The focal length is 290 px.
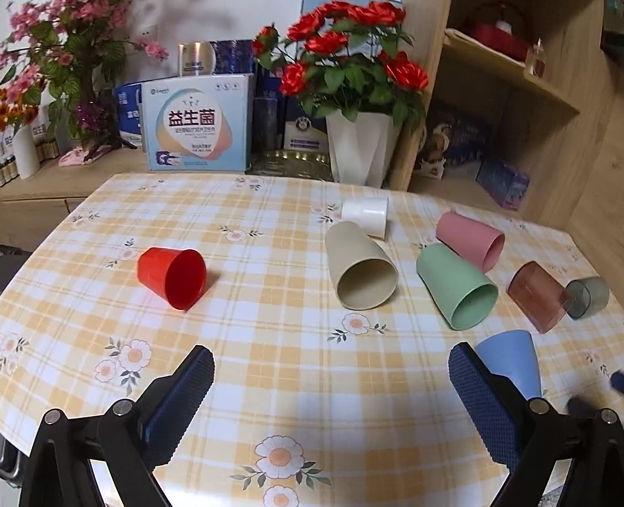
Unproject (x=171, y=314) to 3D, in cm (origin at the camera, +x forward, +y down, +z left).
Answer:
(28.9, 6.5, 15.5)

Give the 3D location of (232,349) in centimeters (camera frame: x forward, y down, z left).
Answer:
(26.6, 9.3, 7.9)

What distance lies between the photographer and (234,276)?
0.348 metres

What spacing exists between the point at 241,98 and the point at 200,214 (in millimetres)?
295

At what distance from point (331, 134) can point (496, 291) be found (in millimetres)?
444

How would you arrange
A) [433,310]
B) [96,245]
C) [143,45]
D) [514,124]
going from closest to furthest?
[433,310]
[96,245]
[143,45]
[514,124]

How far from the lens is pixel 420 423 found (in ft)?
0.710

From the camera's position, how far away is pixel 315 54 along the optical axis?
1.363 feet

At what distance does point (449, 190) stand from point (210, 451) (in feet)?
2.557

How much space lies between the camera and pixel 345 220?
0.425m

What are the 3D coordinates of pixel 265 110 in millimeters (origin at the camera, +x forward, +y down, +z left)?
(696, -376, 127)

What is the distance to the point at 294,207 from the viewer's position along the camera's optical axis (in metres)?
0.494

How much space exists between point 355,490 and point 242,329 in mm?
189

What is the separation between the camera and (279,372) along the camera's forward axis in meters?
0.252

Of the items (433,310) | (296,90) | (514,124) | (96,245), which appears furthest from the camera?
(514,124)

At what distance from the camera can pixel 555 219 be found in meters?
0.588

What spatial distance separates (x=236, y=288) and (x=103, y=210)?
1.142ft

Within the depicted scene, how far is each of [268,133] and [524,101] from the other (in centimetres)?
78.1

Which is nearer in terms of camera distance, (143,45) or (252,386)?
(252,386)

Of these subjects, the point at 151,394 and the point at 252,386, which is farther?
the point at 252,386

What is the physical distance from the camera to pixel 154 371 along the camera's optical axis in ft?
0.757

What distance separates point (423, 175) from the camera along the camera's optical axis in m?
0.771

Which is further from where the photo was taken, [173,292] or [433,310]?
[433,310]
